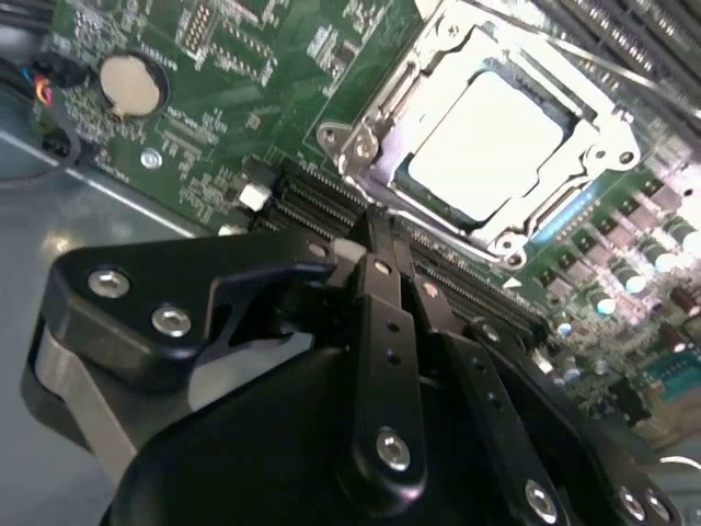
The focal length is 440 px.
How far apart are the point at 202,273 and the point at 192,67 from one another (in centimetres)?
9.7

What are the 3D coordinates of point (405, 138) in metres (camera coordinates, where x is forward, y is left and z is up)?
(0.151, -0.020, 0.042)

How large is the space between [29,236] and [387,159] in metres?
0.13

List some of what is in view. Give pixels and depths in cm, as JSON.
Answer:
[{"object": "cpu cover", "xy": [377, 121], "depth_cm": 15.0}, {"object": "green motherboard", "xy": [220, 99], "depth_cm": 15.3}]

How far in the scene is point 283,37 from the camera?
14.2 cm

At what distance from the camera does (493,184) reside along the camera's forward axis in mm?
159

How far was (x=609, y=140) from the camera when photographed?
15.3cm

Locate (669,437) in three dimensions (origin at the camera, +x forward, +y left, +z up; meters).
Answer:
(0.204, -0.153, -0.084)

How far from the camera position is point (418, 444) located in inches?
2.59

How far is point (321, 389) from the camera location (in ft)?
0.25

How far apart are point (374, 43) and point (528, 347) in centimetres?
14.5

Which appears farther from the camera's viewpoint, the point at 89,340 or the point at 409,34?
the point at 409,34

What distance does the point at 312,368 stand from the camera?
0.262ft

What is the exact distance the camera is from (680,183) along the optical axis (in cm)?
16.3

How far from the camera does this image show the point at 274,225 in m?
0.18

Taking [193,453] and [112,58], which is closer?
[193,453]

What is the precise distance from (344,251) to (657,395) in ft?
0.64

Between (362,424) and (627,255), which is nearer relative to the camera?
(362,424)
